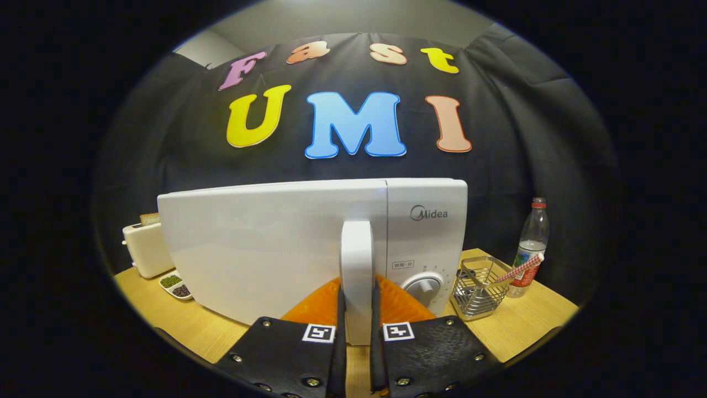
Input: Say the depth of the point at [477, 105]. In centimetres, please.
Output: 50.1 centimeters.
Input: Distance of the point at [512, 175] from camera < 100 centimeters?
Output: yep
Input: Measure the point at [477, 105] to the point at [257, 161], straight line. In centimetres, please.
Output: Best guess: 86.9 centimeters.
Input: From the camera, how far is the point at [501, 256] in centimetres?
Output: 52.8 centimeters.
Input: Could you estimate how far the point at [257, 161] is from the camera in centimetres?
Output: Maybe 52.4 centimeters.
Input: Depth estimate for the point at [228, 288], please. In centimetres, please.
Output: Somewhere near 13.7 centimeters.
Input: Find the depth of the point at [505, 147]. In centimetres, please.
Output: Somewhere near 49.8 centimeters.
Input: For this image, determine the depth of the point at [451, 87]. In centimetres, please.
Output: The camera is 51.2 centimeters from the point at [451, 87].
